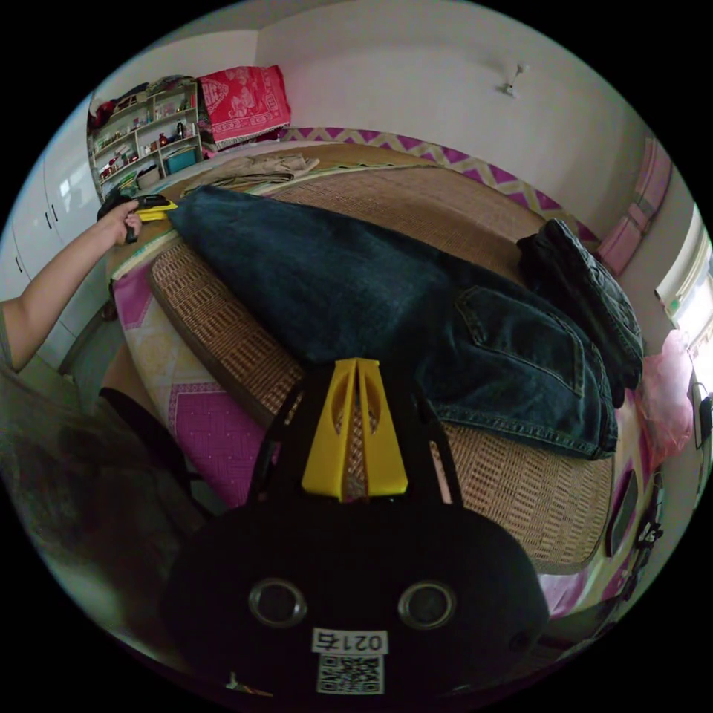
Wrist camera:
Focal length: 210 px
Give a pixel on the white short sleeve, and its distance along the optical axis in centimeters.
I'd need a view that shows the white short sleeve, and this one doesn't.
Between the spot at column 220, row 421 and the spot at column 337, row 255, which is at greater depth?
The spot at column 337, row 255.
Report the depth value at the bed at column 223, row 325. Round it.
24 centimeters.
